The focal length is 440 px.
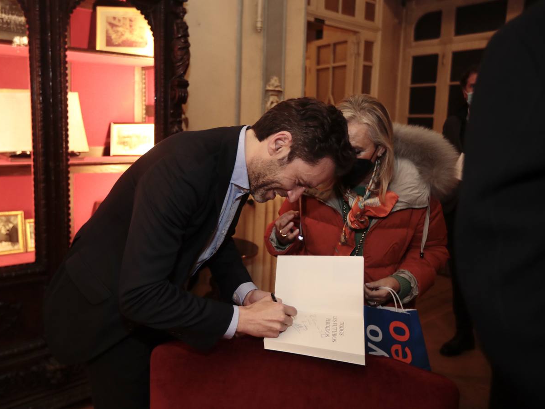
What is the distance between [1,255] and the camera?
2171 millimetres

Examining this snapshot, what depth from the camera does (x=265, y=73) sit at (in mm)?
3231

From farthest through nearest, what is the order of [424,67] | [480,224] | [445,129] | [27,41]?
[424,67], [445,129], [27,41], [480,224]

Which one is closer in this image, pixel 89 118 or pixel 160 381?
pixel 160 381

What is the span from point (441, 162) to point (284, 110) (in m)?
0.71

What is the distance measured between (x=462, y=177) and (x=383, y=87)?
5.28 metres

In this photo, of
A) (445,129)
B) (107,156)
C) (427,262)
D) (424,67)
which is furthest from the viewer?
(424,67)

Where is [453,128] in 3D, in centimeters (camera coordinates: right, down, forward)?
(118, -49, 285)

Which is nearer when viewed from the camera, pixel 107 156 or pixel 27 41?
pixel 27 41

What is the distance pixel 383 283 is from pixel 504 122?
3.71 ft

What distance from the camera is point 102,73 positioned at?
7.73 feet

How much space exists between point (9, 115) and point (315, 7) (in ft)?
10.4

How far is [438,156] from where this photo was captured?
163 centimetres

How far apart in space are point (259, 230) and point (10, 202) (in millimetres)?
1664

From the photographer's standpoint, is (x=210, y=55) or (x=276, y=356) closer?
(x=276, y=356)

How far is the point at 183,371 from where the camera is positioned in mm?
1057

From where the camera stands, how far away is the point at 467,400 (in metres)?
2.58

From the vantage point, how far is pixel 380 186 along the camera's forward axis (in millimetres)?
1581

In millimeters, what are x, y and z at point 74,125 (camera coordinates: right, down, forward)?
(-1019, -406, 2268)

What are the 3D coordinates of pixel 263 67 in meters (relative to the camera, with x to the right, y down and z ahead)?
(-0.06, -1.00, 3.22)

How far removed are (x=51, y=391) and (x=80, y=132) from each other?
1.37 metres

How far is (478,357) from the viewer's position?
309 cm

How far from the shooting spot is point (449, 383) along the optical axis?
3.14 ft
